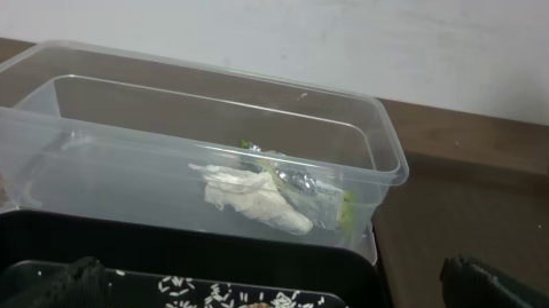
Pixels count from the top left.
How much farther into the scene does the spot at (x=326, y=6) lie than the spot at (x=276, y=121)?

About 0.165 metres

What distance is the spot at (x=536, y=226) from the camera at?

About 0.397 metres

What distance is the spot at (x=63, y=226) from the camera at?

About 0.252 metres

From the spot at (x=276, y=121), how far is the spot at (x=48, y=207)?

About 0.212 metres

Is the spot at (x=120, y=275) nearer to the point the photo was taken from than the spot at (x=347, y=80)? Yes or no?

Yes

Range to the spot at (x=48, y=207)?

About 0.294 metres

